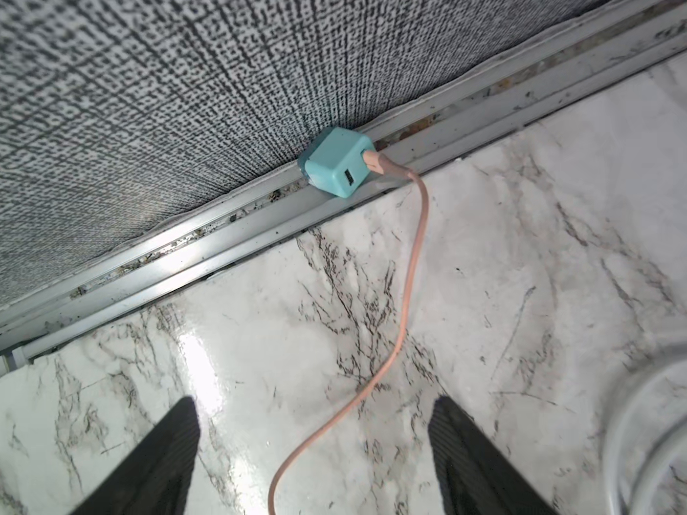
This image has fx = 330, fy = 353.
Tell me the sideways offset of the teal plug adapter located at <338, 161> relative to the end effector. 2.0 cm to the right.
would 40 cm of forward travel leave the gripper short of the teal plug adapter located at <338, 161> No.
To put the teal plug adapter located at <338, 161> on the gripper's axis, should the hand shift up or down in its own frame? Up.
